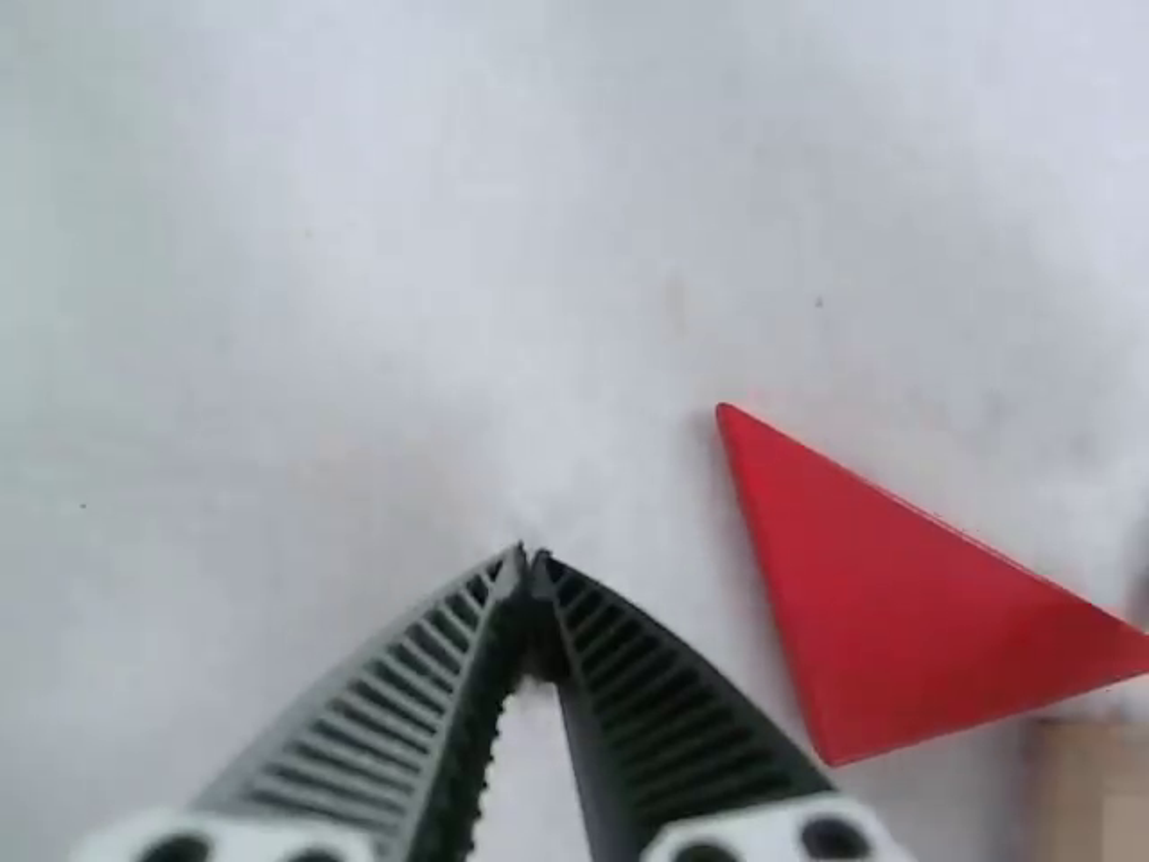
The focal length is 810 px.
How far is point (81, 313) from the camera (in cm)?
15.3
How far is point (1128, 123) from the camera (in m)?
0.16
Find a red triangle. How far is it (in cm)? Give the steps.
Location: (920, 636)
Endpoints: (817, 748), (941, 523)
Span in the image = √((941 - 817)² + (748 - 523)²) = 257 px
True span ≈ 4.5 cm
Depth = focal length × true span / span in the image = 810 × 4.5 / 257 = 14.2 cm
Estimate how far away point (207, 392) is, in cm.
15.2
